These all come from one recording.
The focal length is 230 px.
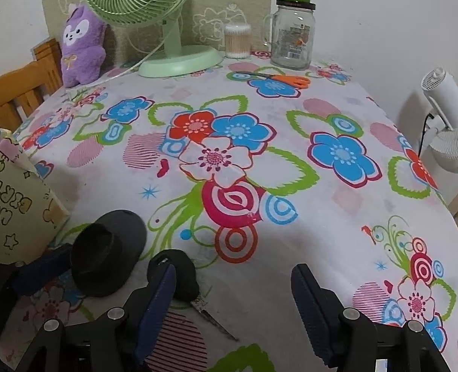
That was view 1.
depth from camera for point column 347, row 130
24.7 centimetres
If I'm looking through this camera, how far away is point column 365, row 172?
19.9 centimetres
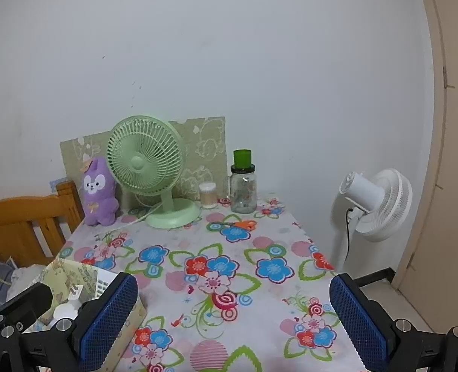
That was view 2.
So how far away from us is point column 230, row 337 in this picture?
30.7 centimetres
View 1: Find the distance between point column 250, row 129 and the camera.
24.5 centimetres
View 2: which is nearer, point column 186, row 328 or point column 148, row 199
Point column 186, row 328
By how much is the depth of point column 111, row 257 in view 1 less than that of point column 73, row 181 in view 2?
57.0 centimetres
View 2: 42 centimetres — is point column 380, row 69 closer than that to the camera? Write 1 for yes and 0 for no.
0
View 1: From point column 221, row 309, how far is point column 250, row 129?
18.3 centimetres
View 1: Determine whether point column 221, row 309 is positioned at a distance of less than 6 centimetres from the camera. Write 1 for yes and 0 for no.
0
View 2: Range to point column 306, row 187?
86.0 centimetres
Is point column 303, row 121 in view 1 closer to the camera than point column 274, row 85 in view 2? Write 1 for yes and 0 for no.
1
